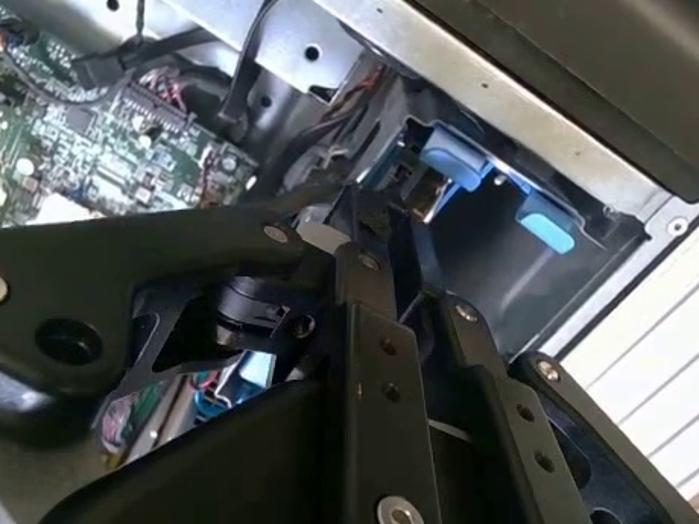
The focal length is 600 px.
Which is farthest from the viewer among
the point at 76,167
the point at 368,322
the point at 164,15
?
the point at 76,167

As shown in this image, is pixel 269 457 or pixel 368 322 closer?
pixel 269 457

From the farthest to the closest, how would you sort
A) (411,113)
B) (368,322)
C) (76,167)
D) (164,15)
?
(76,167)
(164,15)
(411,113)
(368,322)

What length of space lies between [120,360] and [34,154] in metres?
0.274

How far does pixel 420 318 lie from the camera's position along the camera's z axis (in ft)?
0.417

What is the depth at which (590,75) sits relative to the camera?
0.423 feet

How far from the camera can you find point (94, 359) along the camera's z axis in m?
0.069

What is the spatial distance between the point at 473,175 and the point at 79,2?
0.739 feet

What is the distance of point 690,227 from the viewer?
5.77 inches

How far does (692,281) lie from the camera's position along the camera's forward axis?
0.341 meters

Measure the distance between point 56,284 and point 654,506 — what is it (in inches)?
3.54

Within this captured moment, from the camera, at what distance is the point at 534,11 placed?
0.406 ft

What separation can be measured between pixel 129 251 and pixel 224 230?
0.020m

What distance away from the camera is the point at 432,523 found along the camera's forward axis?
6.6 centimetres

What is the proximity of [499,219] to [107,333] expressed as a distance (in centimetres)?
18.5

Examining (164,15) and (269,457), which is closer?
(269,457)

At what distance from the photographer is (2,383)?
62 mm

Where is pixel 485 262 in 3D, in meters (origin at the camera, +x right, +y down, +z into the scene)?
(0.052, 0.000, 0.230)

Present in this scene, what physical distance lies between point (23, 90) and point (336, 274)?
246mm

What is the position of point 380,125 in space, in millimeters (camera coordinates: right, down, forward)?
(9, -40, 174)

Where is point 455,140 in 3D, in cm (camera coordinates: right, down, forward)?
(2.7, -3.1, 15.4)

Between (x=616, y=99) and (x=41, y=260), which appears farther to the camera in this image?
(x=616, y=99)

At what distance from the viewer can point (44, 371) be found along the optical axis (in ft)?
0.209
